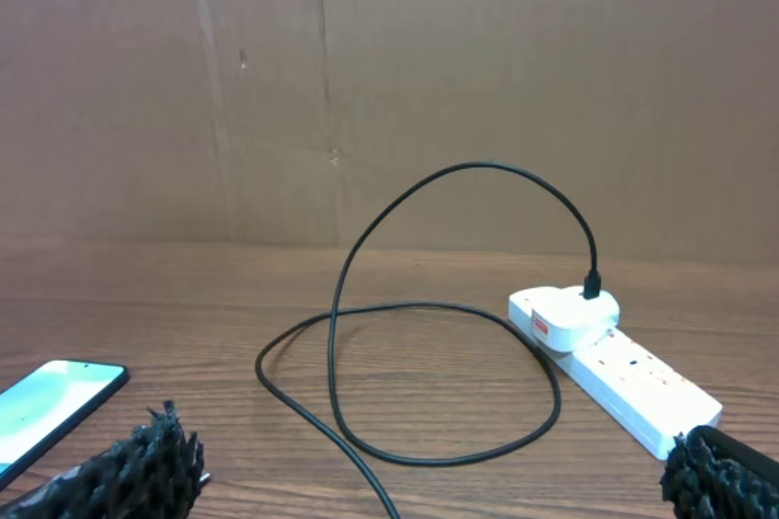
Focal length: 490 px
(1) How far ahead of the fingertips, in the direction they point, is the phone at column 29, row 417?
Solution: 0.195m.
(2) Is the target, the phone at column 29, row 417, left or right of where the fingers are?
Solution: Left.
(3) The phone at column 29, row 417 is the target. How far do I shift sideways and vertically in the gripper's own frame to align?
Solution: 0.296m left, 0.167m down.
